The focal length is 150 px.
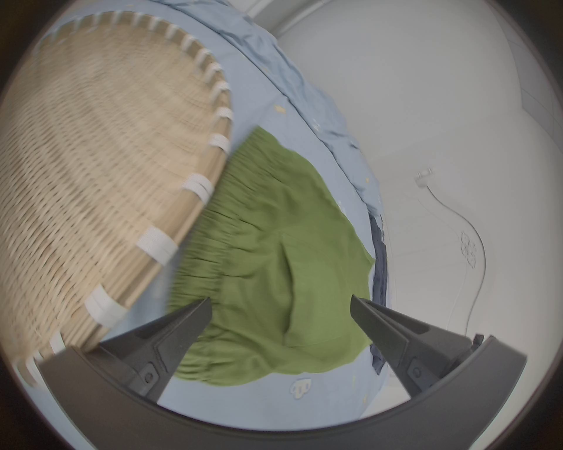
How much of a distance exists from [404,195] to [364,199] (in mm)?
656

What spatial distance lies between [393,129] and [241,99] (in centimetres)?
167.4

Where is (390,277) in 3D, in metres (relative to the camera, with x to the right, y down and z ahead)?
(0.701, 0.331, 0.818)

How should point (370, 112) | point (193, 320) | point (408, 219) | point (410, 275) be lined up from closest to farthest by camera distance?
1. point (193, 320)
2. point (410, 275)
3. point (408, 219)
4. point (370, 112)

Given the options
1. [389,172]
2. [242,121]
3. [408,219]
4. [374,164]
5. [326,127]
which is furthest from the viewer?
[374,164]

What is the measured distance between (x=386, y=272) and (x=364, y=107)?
1.384m

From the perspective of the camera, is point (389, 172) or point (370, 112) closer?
point (370, 112)

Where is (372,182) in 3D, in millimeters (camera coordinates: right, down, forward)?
(475, -222, 702)

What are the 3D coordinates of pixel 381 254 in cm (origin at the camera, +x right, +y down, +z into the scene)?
(51.4, 14.8, 69.1)

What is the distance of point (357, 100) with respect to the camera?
40.31 inches

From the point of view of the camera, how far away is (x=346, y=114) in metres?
1.151

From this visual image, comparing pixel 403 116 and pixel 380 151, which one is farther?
pixel 380 151

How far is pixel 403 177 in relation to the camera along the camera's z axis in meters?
1.050

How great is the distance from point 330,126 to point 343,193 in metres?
0.244

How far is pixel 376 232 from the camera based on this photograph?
2.260 feet

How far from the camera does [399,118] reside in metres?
1.026

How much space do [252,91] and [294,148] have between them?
15.2 cm

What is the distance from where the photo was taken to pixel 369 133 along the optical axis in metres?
1.251

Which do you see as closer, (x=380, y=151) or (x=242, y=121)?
(x=242, y=121)

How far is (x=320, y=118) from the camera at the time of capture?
1.412ft

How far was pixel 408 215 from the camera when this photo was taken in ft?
2.972

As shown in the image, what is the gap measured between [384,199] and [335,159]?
87.5 cm

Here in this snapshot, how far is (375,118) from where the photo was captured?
3.630 ft
